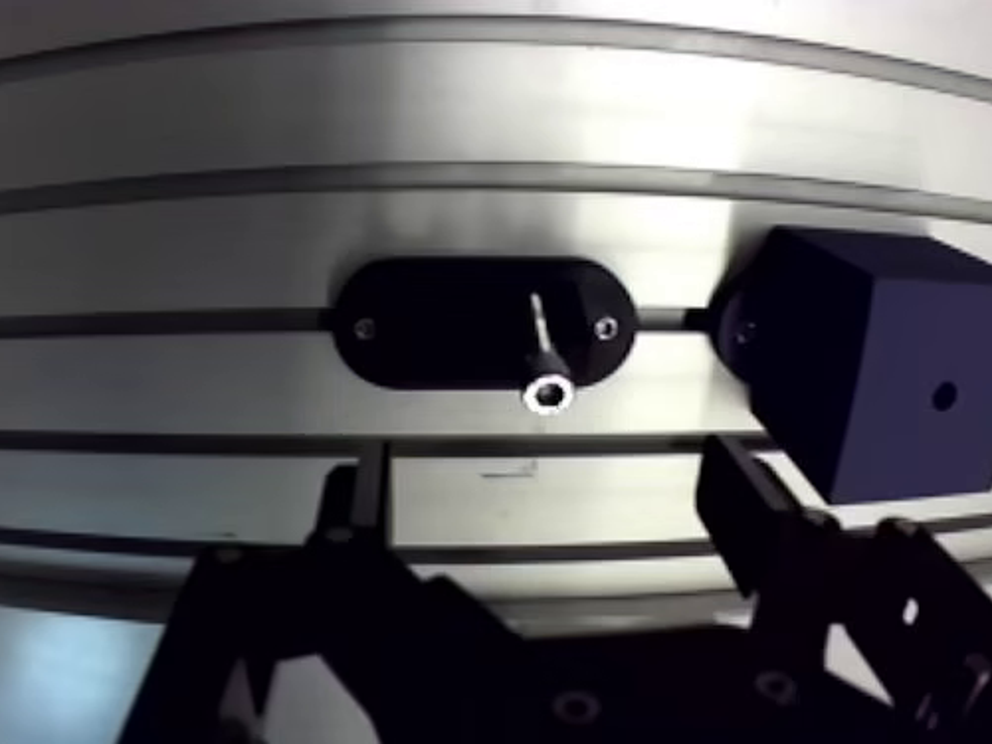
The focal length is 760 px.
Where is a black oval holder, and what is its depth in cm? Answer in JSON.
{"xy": [432, 327], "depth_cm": 24.9}
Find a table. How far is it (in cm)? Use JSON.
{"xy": [74, 238], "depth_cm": 25.6}
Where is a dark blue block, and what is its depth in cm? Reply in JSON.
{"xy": [868, 337], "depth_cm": 18.9}
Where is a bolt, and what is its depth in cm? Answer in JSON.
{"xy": [545, 372], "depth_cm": 21.4}
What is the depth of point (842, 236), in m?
0.232
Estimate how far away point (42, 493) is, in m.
0.298
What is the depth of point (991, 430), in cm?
19.9
